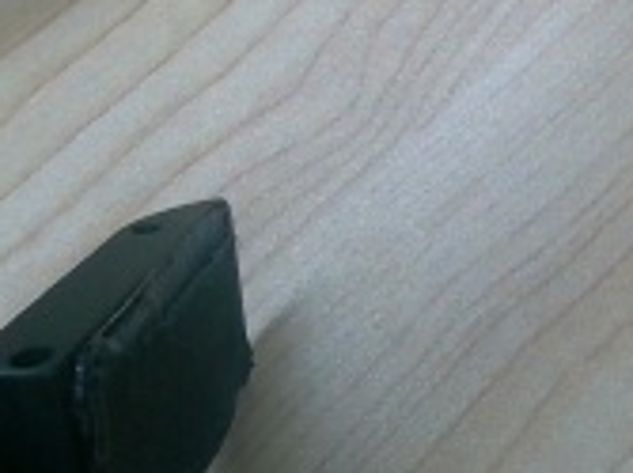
What depth would a depth sensor at the camera report for the point at <176, 327>? Use mm. Answer: 80mm
Let me know the depth of the point at <528, 39>. Use mm. Answer: 120mm
Along the viewing direction, how far away is the point at <130, 387>? Use mm. Answer: 71mm
Tell me how far into the scene the point at <479, 293> sits, measured from the camera. Use mm. Answer: 104mm
Q: distance between the point at <377, 323> and the point at <130, 387>? Use mm. Answer: 40mm
Along the viewing direction, how far away is the point at <1, 206>? Use mm. Answer: 123mm
Depth to the point at <9, 17>, please. Use mm. Answer: 139mm
please estimate depth for the point at <377, 323>
Use mm. Answer: 104mm
